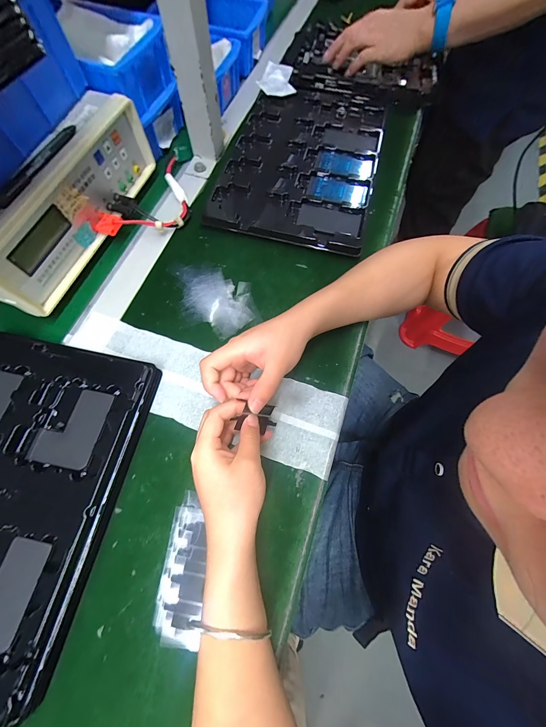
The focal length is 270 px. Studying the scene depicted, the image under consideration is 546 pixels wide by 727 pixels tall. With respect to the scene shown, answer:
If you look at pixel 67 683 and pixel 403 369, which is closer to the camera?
pixel 67 683

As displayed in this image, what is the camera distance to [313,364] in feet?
1.093

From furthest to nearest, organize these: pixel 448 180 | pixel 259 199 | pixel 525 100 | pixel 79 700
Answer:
pixel 448 180 > pixel 525 100 > pixel 259 199 > pixel 79 700

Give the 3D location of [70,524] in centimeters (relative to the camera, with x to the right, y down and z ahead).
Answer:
(-18.0, 14.4, 24.4)

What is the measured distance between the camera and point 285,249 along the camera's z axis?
1.254 feet

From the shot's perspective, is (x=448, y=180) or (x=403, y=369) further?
(x=403, y=369)

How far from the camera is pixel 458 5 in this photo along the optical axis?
0.377 meters

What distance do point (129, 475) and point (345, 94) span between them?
673 mm

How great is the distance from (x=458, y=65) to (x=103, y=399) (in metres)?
0.715

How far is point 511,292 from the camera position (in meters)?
0.240

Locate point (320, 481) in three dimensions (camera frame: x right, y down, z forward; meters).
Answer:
(0.049, 0.124, 0.285)

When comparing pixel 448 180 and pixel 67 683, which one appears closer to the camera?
pixel 67 683

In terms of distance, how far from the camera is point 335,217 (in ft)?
1.286

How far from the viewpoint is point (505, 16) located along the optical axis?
0.363 m

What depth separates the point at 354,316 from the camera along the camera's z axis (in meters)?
0.315

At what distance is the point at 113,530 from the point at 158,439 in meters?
0.092

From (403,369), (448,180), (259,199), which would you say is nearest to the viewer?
(259,199)

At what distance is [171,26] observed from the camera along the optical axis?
0.312 metres

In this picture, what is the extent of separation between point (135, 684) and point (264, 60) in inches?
35.07

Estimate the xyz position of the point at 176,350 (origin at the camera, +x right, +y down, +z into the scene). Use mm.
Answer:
(-119, -16, 337)

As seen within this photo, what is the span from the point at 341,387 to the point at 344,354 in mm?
43

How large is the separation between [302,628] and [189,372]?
0.467 meters

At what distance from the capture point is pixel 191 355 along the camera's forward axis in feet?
1.097
